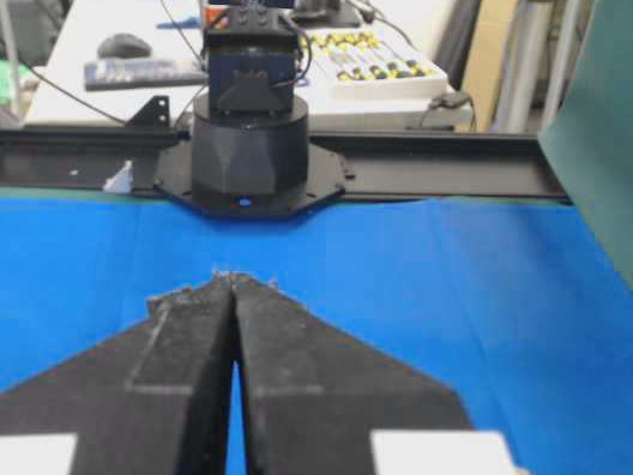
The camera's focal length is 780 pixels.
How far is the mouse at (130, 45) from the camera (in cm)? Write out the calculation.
Actual size: about 8.3 cm
Endpoints: (98, 46), (148, 45)
Apparent size = sqrt((148 - 98)^2 + (46 - 45)^2) = 50 px
Depth = focal length * actual size / apparent size = 780 * 8.3 / 50 = 129.5 cm
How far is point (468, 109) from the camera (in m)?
1.20
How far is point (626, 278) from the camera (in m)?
0.70
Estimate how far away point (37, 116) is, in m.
1.06
